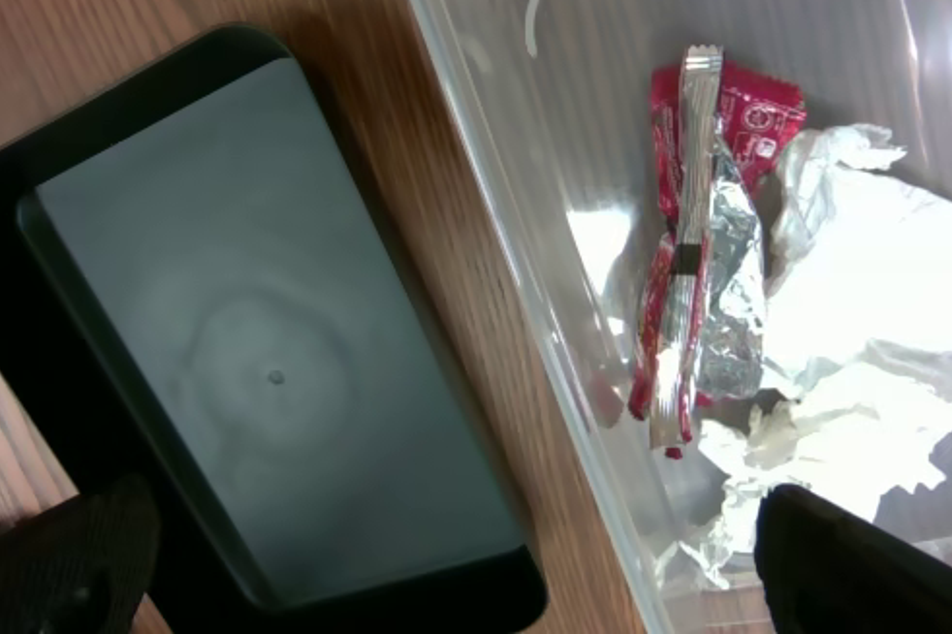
<question>State the distance between the gripper fingertips and the red wrapper located at <761, 109>.
1. 64 mm
2. 103 mm
3. 167 mm</question>
<answer>3.</answer>
